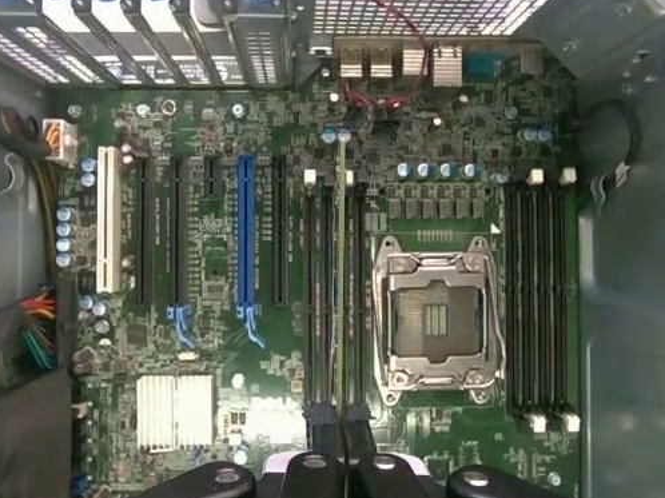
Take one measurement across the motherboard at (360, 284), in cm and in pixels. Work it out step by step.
Physical size ≈ 30.4 cm
Endpoints: (81, 294), (576, 277)
Apparent size = √((576 - 81)² + (294 - 277)²) = 495 px
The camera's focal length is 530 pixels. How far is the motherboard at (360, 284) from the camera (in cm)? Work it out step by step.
Depth = focal length × physical size / apparent size = 530 × 30.4 / 495 = 32.5 cm
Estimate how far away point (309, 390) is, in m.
0.32
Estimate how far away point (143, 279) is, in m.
0.31
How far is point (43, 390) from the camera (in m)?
0.27
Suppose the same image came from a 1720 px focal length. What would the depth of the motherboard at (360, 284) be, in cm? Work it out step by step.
Depth = focal length × physical size / apparent size = 1720 × 30.4 / 495 = 105.6 cm
